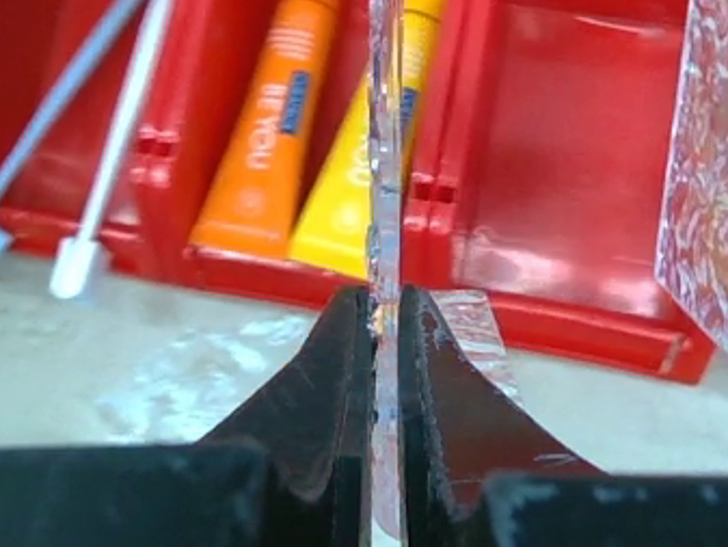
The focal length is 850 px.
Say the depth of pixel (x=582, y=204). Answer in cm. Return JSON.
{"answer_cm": 40.1}
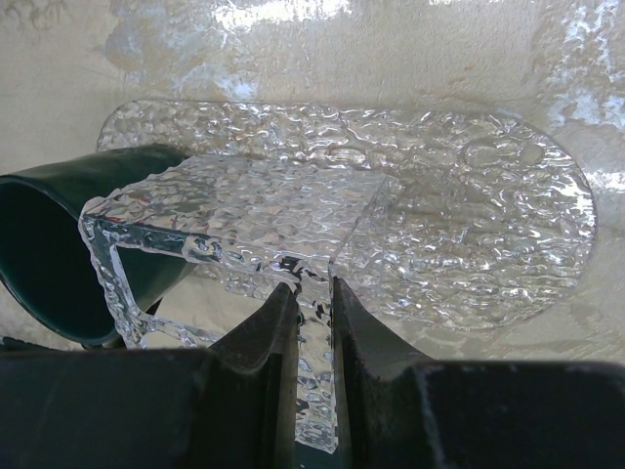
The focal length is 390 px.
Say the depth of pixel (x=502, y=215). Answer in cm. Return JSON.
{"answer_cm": 18.1}
